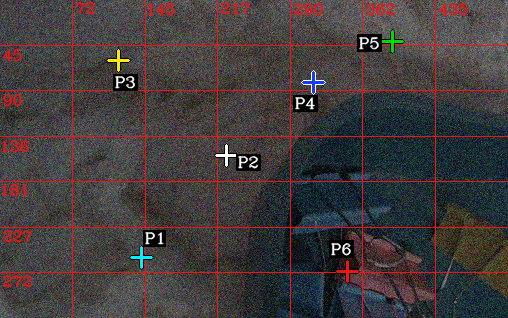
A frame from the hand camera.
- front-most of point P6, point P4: point P6
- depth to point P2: 15.3 centimeters
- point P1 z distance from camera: 13.8 centimeters
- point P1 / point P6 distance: 9.5 centimeters
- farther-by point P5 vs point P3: 4.2 centimeters
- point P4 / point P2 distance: 6.1 centimeters
